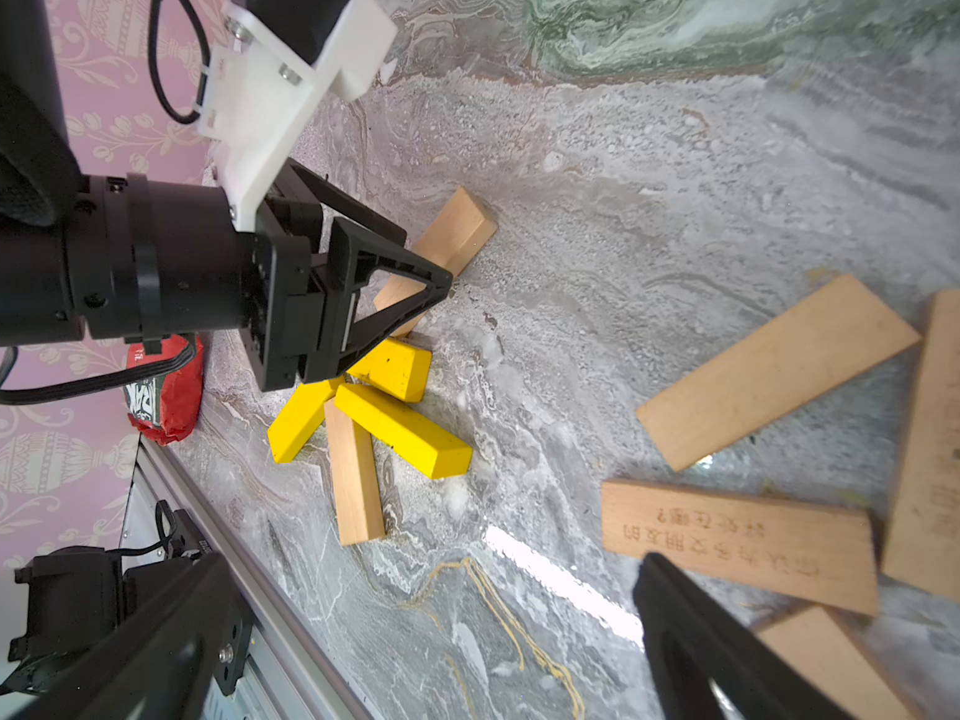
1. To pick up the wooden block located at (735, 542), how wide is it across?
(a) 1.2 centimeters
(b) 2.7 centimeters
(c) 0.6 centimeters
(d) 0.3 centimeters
b
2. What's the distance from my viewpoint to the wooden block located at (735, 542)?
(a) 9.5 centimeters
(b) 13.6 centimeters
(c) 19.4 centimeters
b
